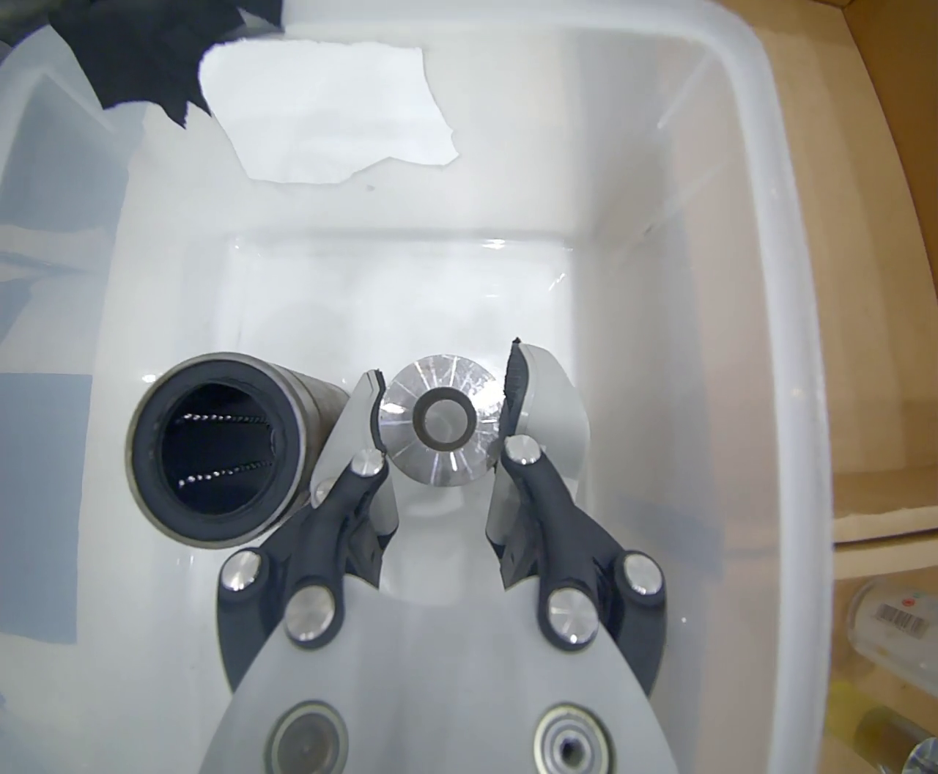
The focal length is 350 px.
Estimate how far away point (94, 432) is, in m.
0.144
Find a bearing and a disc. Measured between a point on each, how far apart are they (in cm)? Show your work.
Bearing: pixel (211, 458), depth ≈ 10.5 cm
Disc: pixel (440, 431), depth ≈ 11.1 cm
Offset across the image ≈ 7.0 cm
Depth offset = 11.1 − 10.5 = 0.6 cm
Total distance = √(offset across the image² + depth offset²) = √(7.0² + 0.6²) = 7.0 cm
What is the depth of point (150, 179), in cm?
12.7
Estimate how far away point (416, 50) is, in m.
0.087
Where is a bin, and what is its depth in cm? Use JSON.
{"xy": [777, 307], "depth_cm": 6.8}
